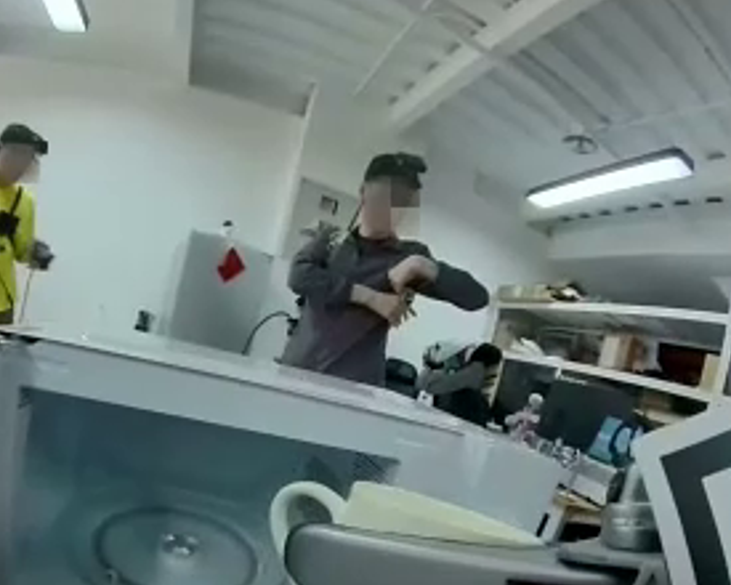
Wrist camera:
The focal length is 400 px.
Let me know the depth of the spot at pixel x=237, y=147. [feet]
Answer: 9.6
Let me know the depth of the spot at pixel x=314, y=538. [feet]
Answer: 0.4
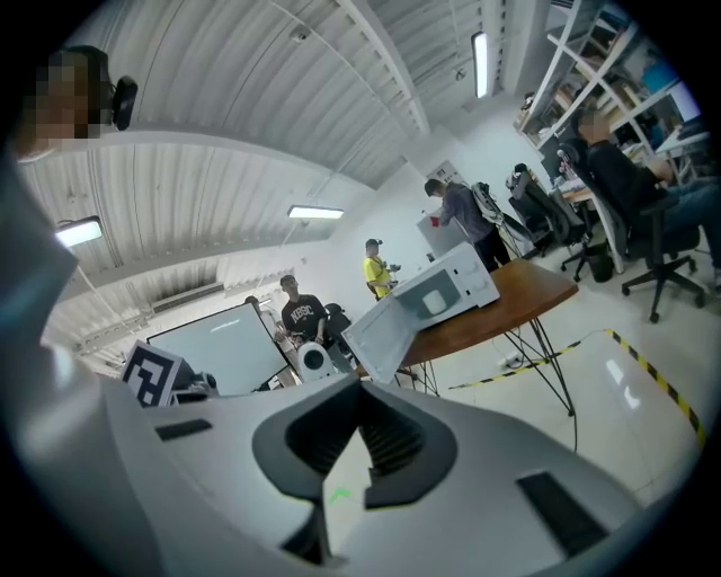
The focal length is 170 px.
Let me know the depth of the cup near x=434, y=301. [feet]
Answer: 2.4
Let me know the depth of the spot at pixel x=290, y=201. [feet]
Answer: 7.9
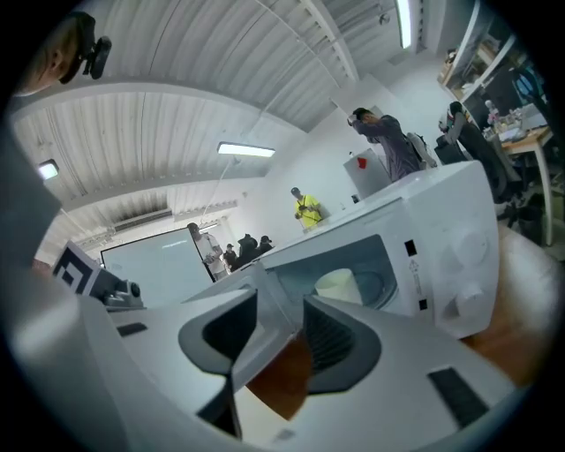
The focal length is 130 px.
Let me know the depth of the spot at pixel x=341, y=158. [feet]
Answer: 7.7
Let me know the depth of the spot at pixel x=275, y=178. [feet]
Answer: 11.4
